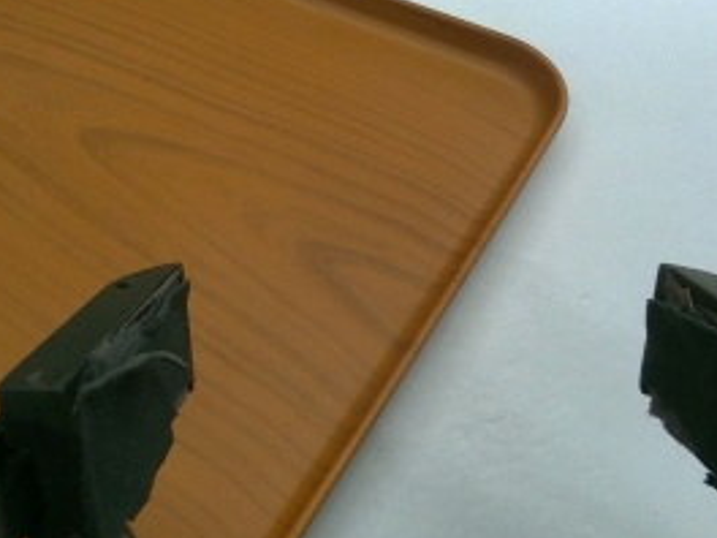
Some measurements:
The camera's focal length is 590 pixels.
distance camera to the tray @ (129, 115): 22.7 cm
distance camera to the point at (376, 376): 16.8 cm
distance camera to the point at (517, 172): 20.6 cm
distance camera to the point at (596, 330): 17.7 cm
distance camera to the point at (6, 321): 18.1 cm
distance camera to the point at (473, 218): 19.6 cm
